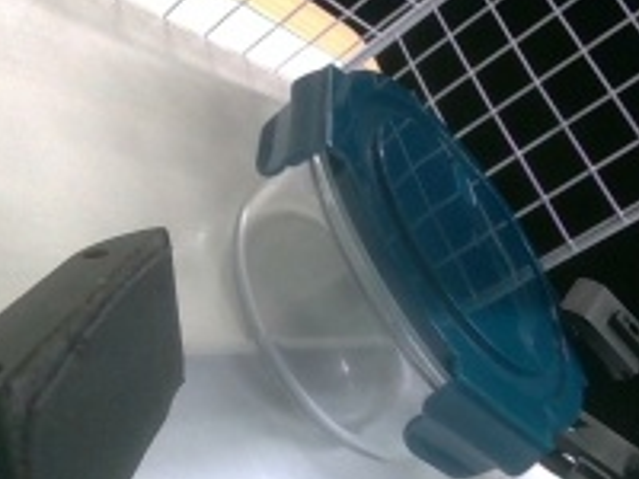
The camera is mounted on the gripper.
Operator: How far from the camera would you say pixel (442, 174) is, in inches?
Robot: 11 in
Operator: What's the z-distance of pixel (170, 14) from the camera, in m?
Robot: 0.31 m
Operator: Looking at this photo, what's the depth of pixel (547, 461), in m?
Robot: 0.32 m
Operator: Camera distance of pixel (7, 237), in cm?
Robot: 19 cm
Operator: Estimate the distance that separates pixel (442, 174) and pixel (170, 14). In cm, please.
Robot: 14 cm
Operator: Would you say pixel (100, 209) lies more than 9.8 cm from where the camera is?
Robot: Yes
